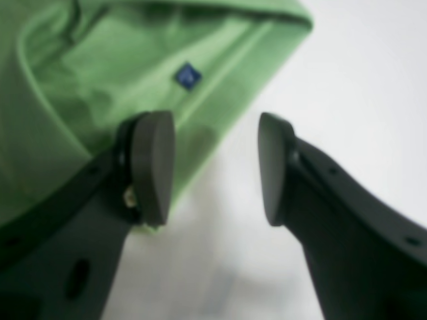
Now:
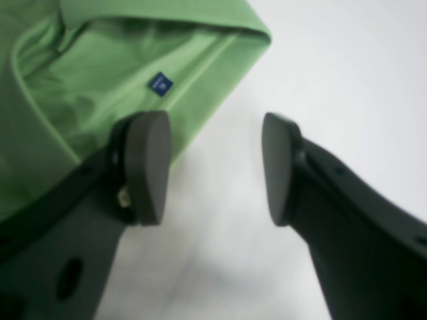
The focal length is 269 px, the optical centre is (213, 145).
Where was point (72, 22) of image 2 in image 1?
[89, 4]
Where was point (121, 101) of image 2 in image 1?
[143, 96]
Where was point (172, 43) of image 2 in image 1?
[200, 31]
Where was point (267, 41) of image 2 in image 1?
[308, 27]
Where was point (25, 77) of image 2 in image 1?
[34, 69]
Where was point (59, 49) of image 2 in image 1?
[73, 37]
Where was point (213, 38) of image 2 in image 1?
[247, 25]
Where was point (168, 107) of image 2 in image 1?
[196, 102]
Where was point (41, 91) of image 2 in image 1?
[51, 84]
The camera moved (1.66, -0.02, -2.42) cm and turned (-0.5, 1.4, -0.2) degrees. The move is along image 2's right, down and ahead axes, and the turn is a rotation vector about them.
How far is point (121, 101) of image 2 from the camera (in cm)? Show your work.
Same point in image 1: (143, 96)
Lens distortion: small
Without the rotation = (143, 96) rotated by (0.5, -1.4, 0.2) degrees = (136, 93)
Parallax in x = 136 - 121 = 15 px
Pixels from centre = 136 - 213 = -77 px
Depth = (focal length * move right - pixels from centre * move ahead) / parallax = (269 * 1.66 - (-77) * (-2.42)) / 15 = (446.54 - 186.34) / 15 = 260.2 / 15 = 17.3 cm
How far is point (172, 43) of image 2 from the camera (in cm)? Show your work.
Same point in image 1: (200, 31)
Lens distortion: small
Without the rotation = (200, 31) rotated by (0.5, -1.4, 0.2) degrees = (194, 28)
Parallax in x = 194 - 172 = 22 px
Pixels from centre = 194 - 213 = -19 px
Depth = (focal length * move right - pixels from centre * move ahead) / parallax = (269 * 1.66 - (-19) * (-2.42)) / 22 = (446.54 - 45.98) / 22 = 400.56 / 22 = 18.2 cm
